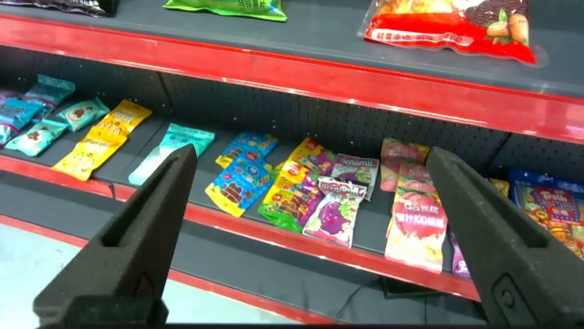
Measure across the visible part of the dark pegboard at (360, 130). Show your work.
Physical span ≈ 85.6 cm
Edge pixels: (170, 97), (492, 154)
Span in the image = √((492 - 170)² + (154 - 97)²) = 327 px
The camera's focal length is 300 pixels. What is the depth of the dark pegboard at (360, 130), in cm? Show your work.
Distance from the camera = focal length · physical span / span in the image = 300 · 85.6 / 327 = 78.5 cm
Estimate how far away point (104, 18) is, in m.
0.403
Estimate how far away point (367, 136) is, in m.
0.774
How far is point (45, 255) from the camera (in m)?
1.420
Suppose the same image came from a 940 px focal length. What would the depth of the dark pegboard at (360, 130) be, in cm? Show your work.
Distance from the camera = focal length · physical span / span in the image = 940 · 85.6 / 327 = 246.1 cm
